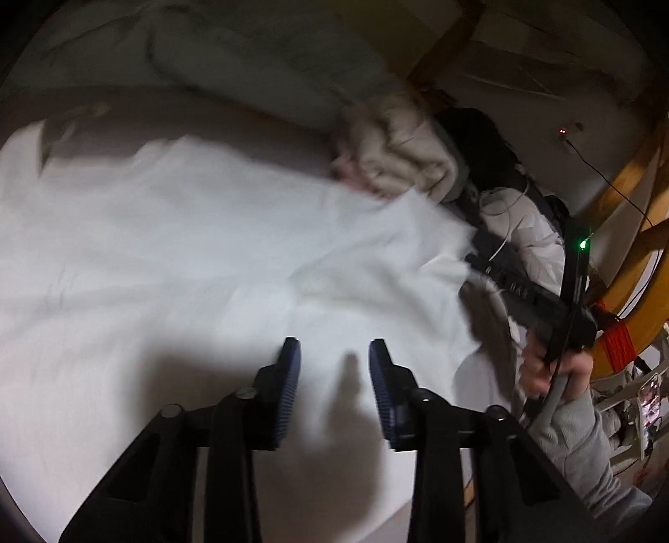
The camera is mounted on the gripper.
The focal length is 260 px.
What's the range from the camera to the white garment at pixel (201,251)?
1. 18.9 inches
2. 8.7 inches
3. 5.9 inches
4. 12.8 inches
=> 3
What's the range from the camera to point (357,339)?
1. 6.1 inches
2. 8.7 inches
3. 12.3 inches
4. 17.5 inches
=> 1
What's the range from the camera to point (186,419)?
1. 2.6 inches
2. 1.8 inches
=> 1
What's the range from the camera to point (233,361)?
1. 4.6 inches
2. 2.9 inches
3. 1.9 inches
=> 1
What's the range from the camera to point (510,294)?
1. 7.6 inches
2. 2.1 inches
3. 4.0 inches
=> 1
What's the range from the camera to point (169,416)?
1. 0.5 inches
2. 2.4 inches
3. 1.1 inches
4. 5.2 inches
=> 2
